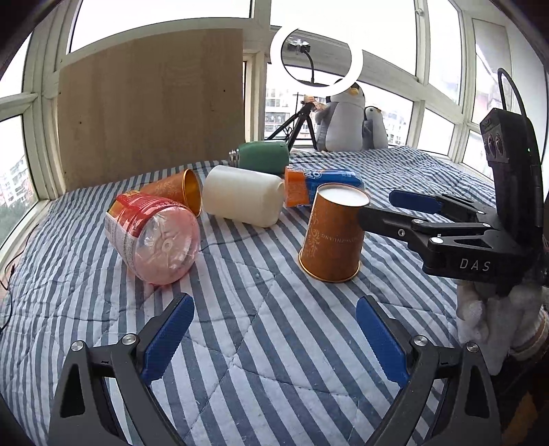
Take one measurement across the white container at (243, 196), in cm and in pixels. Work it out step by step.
Real size: about 6.8 cm
Edges: (238, 220), (248, 170)
Size in pixels = sqrt((248 - 238)^2 + (220 - 170)^2) = 51 px
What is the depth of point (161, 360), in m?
0.067
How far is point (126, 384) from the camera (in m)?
0.040
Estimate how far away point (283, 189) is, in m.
0.280
